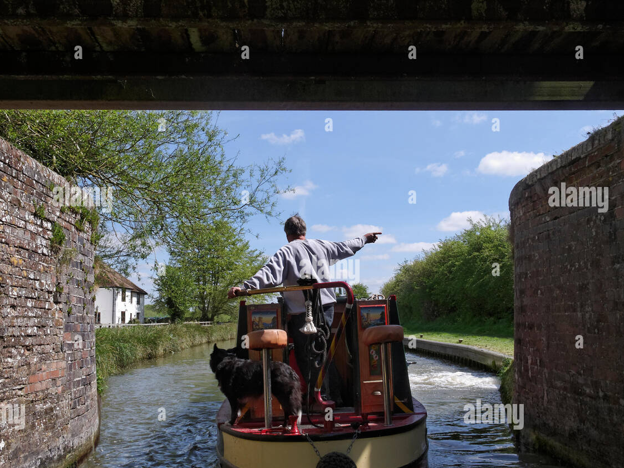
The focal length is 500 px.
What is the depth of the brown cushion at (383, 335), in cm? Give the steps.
Edges: (362, 336), (403, 332)
Real span ≈ 34.1 cm
Span in pixels = √((403 - 362)² + (336 - 332)²) = 41 px
Distance = focal length · real span / span in pixels = 500 · 34.1 / 41 = 415.9 cm
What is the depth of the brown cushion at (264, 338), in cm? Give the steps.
Edges: (247, 340), (287, 339)
Real span ≈ 31.6 cm
Span in pixels = √((287 - 247)² + (340 - 339)²) = 40 px
Distance = focal length · real span / span in pixels = 500 · 31.6 / 40 = 395.0 cm
